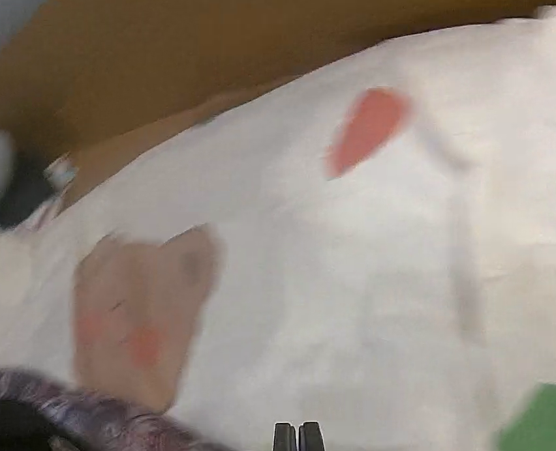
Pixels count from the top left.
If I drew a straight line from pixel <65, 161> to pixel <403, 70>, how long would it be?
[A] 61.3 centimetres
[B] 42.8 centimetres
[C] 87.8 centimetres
A
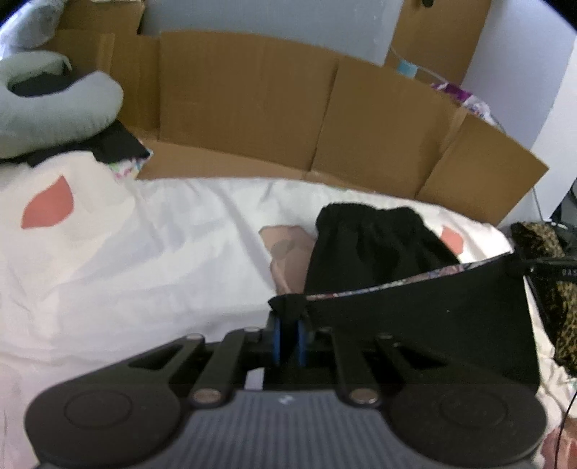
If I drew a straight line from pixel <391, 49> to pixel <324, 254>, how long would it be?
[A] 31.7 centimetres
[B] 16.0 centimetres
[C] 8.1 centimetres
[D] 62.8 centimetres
D
